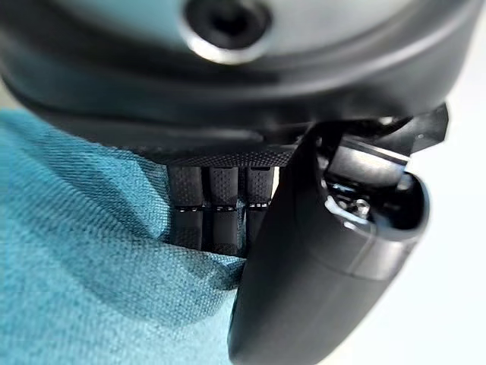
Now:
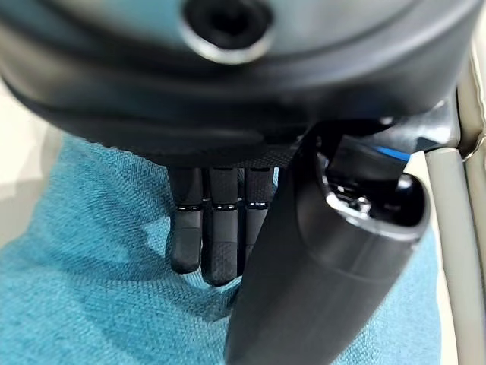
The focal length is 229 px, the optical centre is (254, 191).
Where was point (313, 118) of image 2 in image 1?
on the gripper
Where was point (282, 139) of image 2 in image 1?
on the gripper
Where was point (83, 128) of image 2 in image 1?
on the gripper
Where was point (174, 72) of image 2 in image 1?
on the gripper
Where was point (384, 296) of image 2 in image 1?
on the gripper
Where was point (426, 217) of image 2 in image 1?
on the gripper
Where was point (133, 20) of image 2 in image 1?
on the gripper
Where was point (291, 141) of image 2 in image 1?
on the gripper
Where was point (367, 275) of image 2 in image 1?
on the gripper
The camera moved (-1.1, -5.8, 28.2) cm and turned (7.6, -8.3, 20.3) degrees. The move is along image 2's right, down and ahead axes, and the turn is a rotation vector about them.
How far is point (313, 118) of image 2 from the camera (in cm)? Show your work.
Match in image 1: it moves with the camera, so can't triangulate
Depth ≈ 5.5 cm
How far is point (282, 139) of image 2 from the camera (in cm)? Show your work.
Match in image 1: it moves with the camera, so can't triangulate
Depth ≈ 6.6 cm
